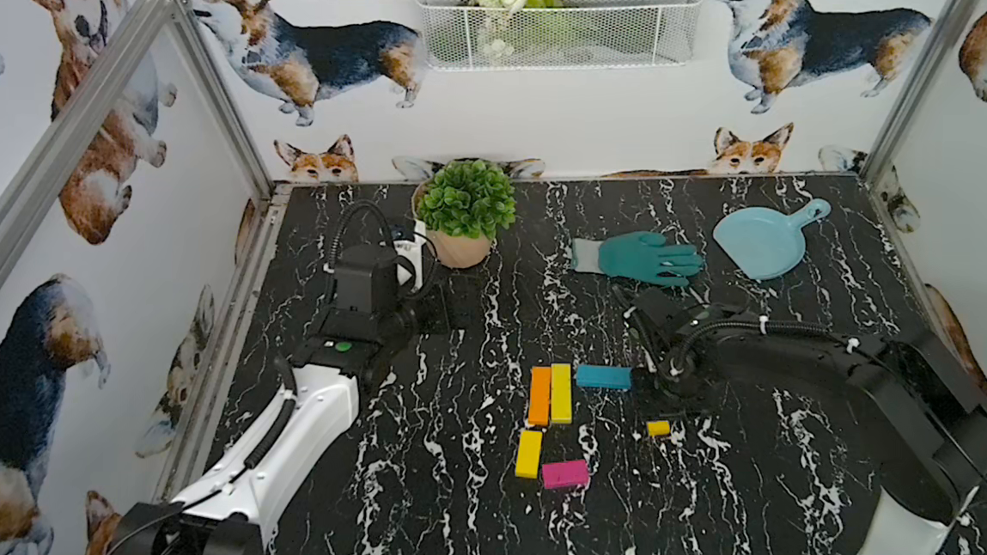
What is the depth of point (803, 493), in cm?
86.5
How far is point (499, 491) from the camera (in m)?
0.867
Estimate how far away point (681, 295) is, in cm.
107.2
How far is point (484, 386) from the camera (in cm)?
96.7
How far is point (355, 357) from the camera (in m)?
0.616
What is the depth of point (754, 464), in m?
0.890
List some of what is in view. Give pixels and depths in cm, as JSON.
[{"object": "orange long block", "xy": [539, 382], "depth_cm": 96.0}, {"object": "cyan long block", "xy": [587, 376], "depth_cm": 97.4}, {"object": "green potted plant", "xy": [461, 214], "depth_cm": 97.2}, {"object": "teal rubber glove", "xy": [654, 259], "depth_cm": 110.2}, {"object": "magenta block", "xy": [563, 473], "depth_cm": 87.7}, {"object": "small yellow block", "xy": [530, 444], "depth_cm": 90.0}]
